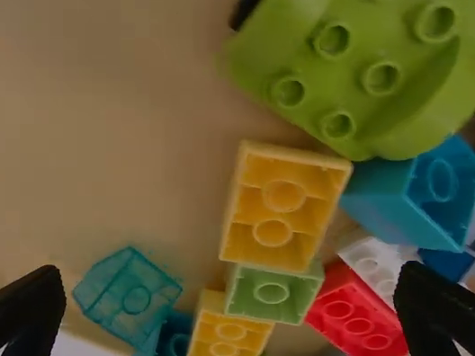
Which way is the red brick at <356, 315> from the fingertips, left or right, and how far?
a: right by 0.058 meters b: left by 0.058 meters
a: right by 0.058 meters
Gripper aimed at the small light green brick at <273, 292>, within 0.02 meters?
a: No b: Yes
a: No
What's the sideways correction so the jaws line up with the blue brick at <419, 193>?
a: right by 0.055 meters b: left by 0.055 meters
a: right by 0.055 meters
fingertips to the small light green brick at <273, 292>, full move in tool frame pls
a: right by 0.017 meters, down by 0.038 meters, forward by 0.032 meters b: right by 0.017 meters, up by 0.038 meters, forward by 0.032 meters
a: right by 0.017 meters, down by 0.038 meters, forward by 0.032 meters
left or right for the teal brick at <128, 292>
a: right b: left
b: left
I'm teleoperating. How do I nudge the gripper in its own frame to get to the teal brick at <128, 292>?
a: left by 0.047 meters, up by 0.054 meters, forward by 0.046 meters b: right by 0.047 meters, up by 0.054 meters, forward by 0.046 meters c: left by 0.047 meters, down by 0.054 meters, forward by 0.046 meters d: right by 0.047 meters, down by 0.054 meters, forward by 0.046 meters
c: left by 0.047 meters, down by 0.054 meters, forward by 0.046 meters
